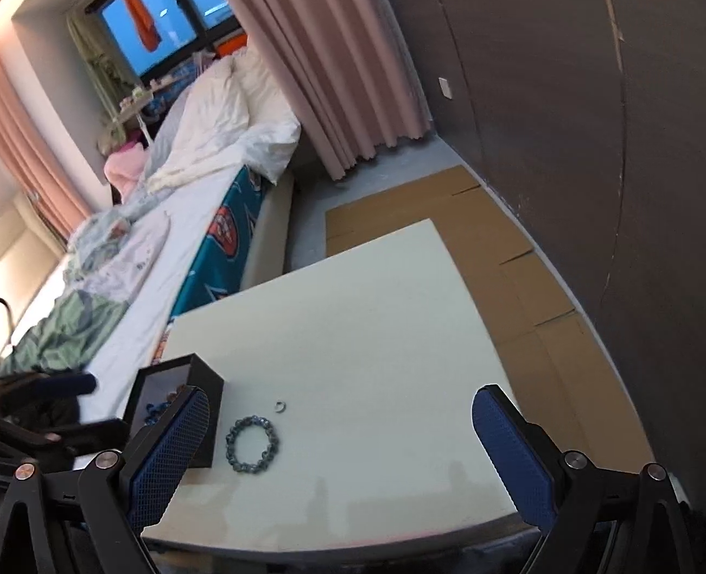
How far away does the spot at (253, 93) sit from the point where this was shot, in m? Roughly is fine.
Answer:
It's roughly 1.48 m from the lens.
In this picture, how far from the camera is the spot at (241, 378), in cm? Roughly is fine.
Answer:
About 37 cm.
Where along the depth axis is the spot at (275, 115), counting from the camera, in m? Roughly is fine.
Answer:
Looks like 1.44 m.
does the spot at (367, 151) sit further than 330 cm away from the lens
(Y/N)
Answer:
N.
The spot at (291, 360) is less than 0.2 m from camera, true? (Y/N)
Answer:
N.
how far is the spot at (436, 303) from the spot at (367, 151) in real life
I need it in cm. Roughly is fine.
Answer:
Somewhere around 151 cm.
